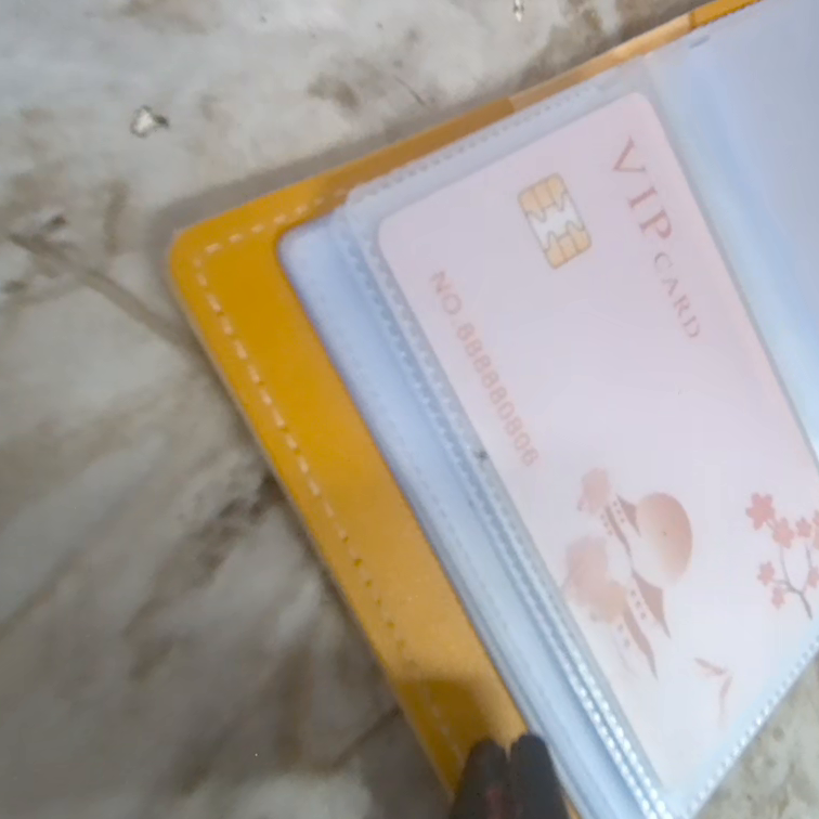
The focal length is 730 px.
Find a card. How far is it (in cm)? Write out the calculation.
Pixel: (558, 263)
Edge pixels: (505, 155), (762, 699)
Span in the image = sqrt((762 - 505)^2 + (699 - 155)^2) = 602 px
Physical span: about 8.6 cm
Distance from the camera = focal length * physical span / span in the image = 730 * 8.6 / 602 = 10.4 cm
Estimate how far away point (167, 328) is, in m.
0.089
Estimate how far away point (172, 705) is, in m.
0.084
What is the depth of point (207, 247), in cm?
8.7
